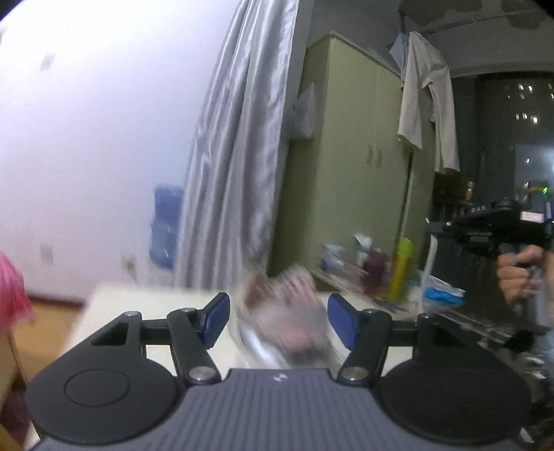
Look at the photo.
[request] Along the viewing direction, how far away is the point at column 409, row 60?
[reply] ~1.207 m
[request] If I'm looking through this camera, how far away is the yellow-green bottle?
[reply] ~0.839 m
